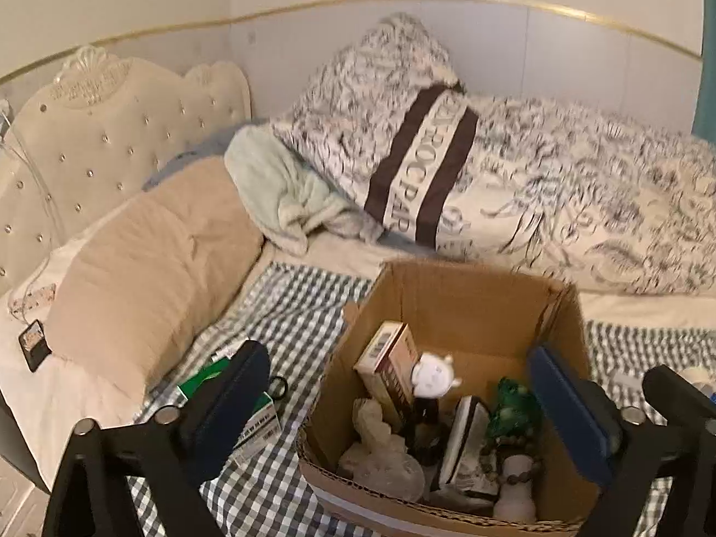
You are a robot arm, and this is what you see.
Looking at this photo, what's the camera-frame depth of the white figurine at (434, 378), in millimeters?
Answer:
~350 millimeters
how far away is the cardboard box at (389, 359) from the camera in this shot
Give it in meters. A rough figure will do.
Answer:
~0.33 meters
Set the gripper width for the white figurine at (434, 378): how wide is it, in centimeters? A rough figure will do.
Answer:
~5 centimeters
